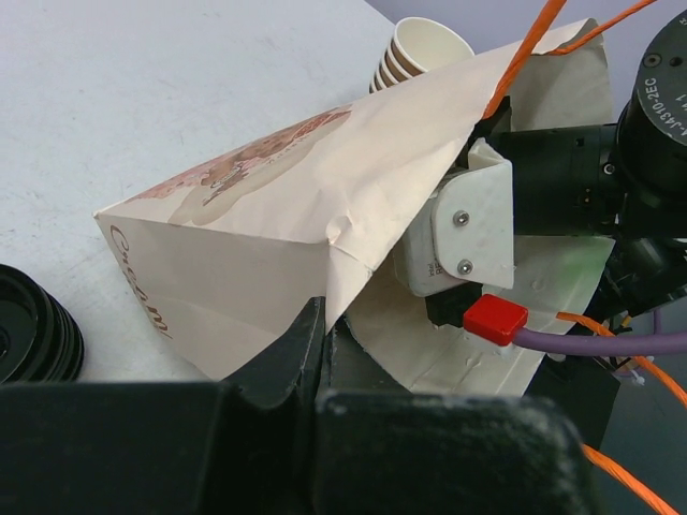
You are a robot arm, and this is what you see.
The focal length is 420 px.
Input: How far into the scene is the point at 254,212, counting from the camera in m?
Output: 0.167 m
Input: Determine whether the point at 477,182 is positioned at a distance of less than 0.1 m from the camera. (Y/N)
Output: N
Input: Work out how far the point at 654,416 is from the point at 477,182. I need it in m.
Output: 0.482 m
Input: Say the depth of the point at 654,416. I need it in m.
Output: 0.468 m
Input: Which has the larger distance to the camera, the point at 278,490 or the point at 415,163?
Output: The point at 415,163
